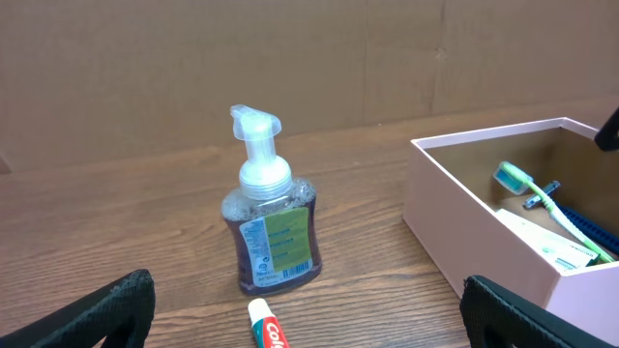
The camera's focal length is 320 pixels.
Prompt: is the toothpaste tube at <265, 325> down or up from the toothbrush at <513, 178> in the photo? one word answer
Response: down

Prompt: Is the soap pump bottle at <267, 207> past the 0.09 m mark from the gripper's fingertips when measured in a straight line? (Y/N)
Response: Y

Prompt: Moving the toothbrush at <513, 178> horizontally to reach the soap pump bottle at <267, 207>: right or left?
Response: left

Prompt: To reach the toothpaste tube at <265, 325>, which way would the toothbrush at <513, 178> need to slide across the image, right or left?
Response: left

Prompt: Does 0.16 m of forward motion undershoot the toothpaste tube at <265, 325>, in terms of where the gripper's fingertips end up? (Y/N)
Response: N

